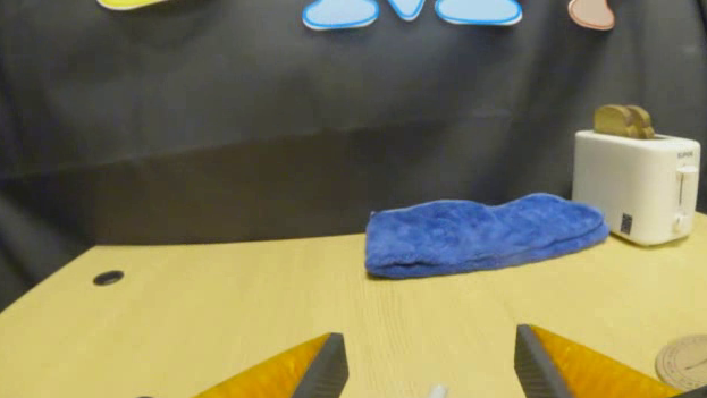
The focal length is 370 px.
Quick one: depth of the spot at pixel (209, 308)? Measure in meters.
0.414 meters.
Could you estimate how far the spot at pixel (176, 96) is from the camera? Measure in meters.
Around 0.545 meters.
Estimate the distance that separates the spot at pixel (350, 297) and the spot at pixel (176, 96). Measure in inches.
About 18.0 inches apart.
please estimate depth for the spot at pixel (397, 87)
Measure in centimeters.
Maybe 56.2 centimeters.
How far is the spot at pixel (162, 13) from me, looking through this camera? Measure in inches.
Roughly 19.6 inches from the viewpoint.
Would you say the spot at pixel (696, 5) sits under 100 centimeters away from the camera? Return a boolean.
true
